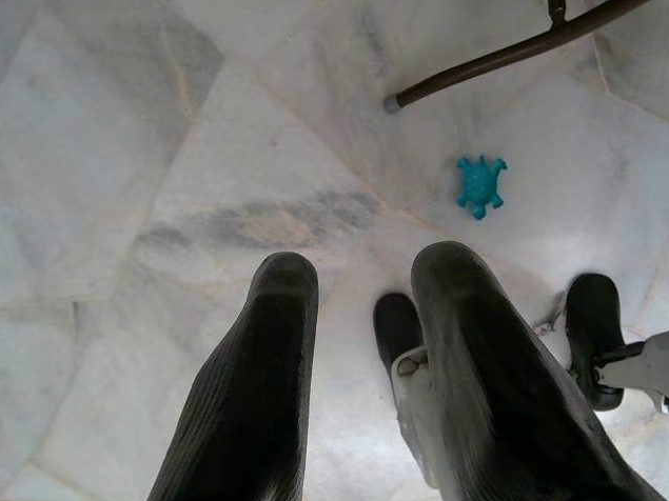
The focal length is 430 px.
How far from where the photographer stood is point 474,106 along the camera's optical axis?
0.606 m

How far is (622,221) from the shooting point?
0.598 meters

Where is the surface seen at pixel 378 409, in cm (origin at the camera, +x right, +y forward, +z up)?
(6.4, 62.0, -23.1)

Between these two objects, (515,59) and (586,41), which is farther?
(586,41)

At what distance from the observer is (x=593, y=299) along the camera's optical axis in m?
0.588

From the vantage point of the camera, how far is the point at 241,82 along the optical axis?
636 millimetres

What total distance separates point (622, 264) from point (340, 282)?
39.8 centimetres

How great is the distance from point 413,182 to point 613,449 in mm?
567

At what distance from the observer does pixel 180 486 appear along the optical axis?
0.277 feet

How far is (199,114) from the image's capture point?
641mm

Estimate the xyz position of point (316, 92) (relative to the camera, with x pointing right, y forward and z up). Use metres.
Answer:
(-0.026, 0.627, 0.231)

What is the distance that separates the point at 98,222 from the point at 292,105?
0.344 metres

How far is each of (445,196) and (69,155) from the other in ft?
1.867

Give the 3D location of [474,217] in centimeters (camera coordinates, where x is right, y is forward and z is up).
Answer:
(19.8, 60.7, 4.7)

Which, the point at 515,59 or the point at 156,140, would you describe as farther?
the point at 156,140

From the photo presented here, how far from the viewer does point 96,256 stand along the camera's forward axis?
656 mm

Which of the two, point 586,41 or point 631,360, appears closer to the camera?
point 631,360

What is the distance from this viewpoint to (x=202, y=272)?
2.112 feet

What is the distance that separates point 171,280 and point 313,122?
0.317 m

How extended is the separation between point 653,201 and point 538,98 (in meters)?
0.216

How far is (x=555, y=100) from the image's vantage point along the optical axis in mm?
599
